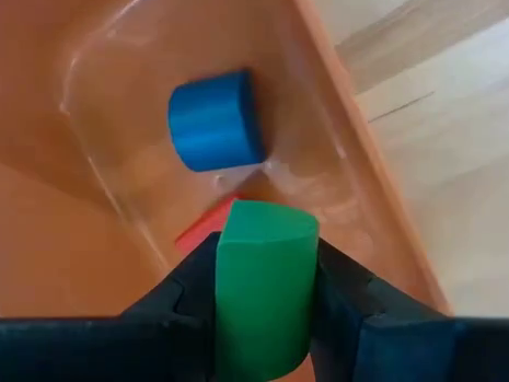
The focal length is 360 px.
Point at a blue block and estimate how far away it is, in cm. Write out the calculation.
Position in the image: (213, 118)
Edges: (205, 78), (222, 168)
Apparent span = √((222 - 205)² + (168 - 78)²) = 92 px
Physical span ≈ 3.6 cm
Distance from the camera = focal length · physical span / apparent span = 360 · 3.6 / 92 = 14.1 cm
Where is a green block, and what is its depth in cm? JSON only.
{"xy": [259, 278], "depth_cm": 7.0}
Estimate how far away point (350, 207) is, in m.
0.146
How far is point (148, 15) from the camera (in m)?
0.146
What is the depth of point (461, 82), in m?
0.121
